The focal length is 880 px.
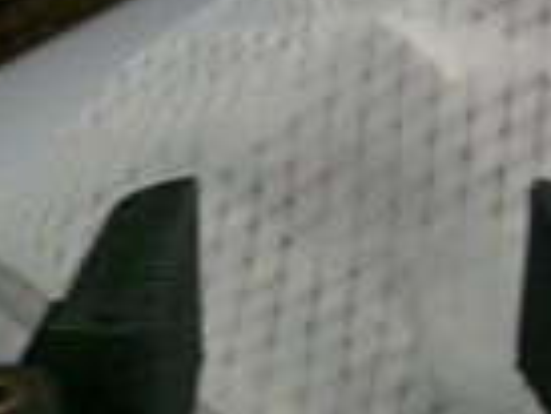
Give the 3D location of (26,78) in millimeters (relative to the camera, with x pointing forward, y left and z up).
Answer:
(297, 84, 44)

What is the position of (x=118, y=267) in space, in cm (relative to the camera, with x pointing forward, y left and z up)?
(8.5, 1.5, -0.6)

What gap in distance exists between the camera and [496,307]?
160mm

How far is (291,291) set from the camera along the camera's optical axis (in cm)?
17.4

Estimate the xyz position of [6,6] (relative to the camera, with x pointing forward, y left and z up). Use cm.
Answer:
(28.8, 8.9, 6.6)

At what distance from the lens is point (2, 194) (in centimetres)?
21.9

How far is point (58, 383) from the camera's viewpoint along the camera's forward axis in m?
0.07

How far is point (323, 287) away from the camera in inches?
6.81

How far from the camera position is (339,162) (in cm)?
17.4

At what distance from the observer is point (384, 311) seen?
0.17m

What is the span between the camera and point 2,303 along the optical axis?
0.20m

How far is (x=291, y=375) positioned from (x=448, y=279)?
0.116 ft

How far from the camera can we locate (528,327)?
0.10 metres
